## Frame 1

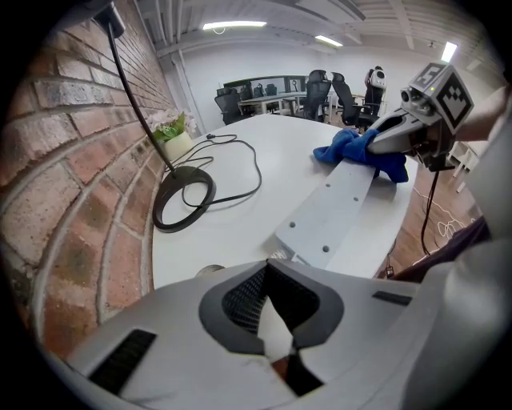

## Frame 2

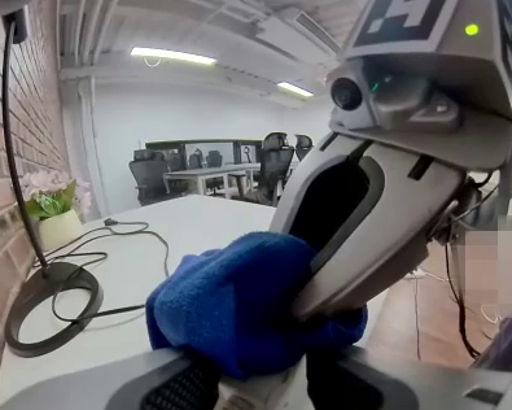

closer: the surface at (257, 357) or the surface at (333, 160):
surface at (257, 357)
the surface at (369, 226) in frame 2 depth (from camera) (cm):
9
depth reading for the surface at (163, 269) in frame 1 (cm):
13
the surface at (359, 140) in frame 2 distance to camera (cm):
12
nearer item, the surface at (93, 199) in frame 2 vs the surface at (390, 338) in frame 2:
surface at (390, 338) in frame 2
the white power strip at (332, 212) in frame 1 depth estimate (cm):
11
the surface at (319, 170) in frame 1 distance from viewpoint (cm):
21
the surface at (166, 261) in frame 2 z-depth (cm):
28
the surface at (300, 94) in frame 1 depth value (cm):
223
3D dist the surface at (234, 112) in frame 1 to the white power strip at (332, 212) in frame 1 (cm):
309
